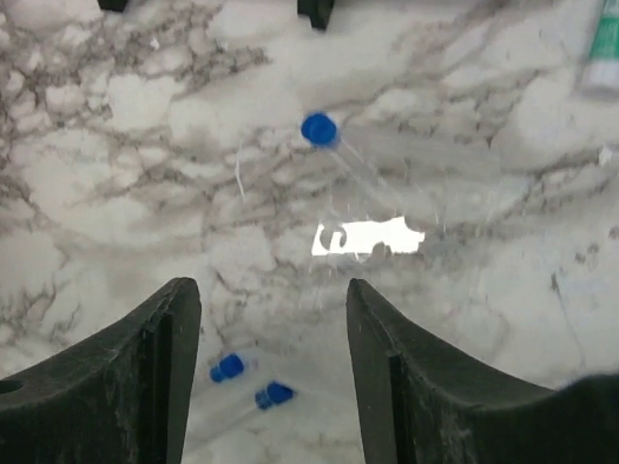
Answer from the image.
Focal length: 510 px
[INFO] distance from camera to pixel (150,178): 332 millimeters.
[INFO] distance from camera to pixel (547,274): 248 millimeters.
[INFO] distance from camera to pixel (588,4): 254 millimeters.
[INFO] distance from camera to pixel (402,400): 74 millimeters.
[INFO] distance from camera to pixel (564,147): 251 millimeters.
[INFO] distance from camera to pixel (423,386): 73 millimeters.
